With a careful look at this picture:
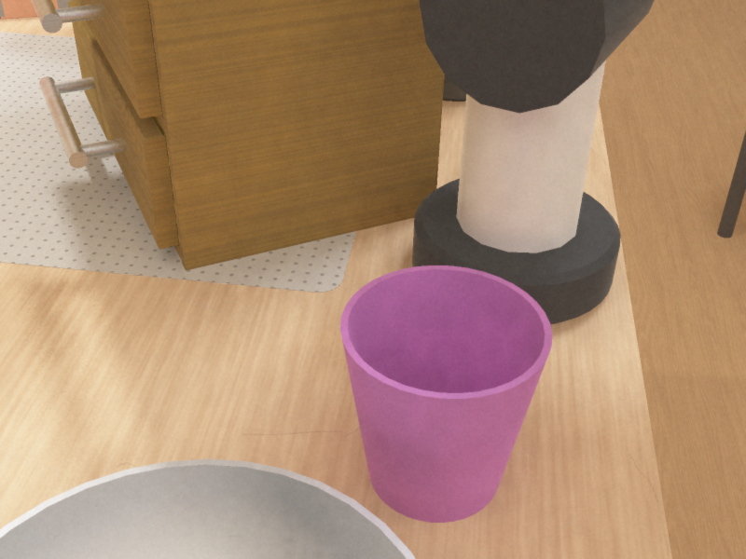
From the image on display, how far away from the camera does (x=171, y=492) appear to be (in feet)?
1.189

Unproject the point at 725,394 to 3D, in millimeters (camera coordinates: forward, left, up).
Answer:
(1399, -532, -174)

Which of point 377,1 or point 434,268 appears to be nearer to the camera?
point 434,268

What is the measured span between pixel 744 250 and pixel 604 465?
142.5 centimetres

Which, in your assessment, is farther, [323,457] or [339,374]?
[339,374]

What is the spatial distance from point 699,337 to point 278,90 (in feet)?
3.863

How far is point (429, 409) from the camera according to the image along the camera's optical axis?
0.343 metres

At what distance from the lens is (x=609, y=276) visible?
0.514 m

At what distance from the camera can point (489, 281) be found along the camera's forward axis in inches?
15.73

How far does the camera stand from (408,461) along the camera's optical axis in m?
0.370

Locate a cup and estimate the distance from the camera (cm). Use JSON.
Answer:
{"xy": [442, 352], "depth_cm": 42.3}

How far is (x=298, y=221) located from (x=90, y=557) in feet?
0.846

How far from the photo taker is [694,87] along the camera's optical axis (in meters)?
2.309

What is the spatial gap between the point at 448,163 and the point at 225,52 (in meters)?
0.222

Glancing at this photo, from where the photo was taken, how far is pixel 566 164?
0.476m

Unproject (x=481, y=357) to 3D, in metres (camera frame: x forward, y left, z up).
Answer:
(0.416, -0.049, -0.035)

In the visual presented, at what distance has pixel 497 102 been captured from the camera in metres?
0.443
